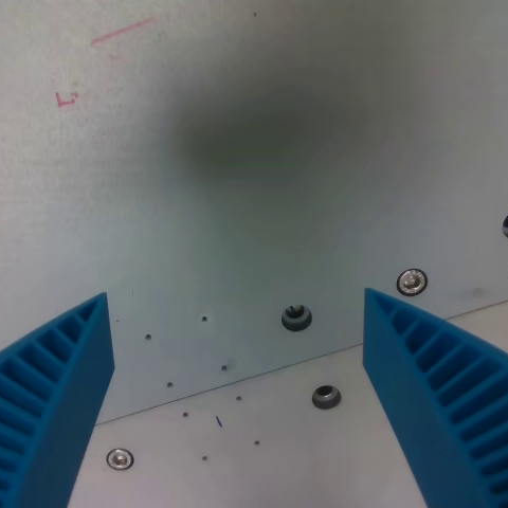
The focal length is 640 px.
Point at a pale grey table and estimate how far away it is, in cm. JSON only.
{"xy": [16, 234], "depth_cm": 34.9}
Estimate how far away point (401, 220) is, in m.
0.35
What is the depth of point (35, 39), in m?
0.31
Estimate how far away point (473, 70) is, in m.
0.32
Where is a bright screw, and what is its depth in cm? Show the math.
Position in the image: (413, 282)
Opposite edges: (397, 282), (427, 282)
Size in pixels = 427 − 397 = 30 px
Real size ≈ 1.6 cm
Distance from the camera = focal length × real size / size in pixels = 640 × 1.6 / 30 = 34.1 cm
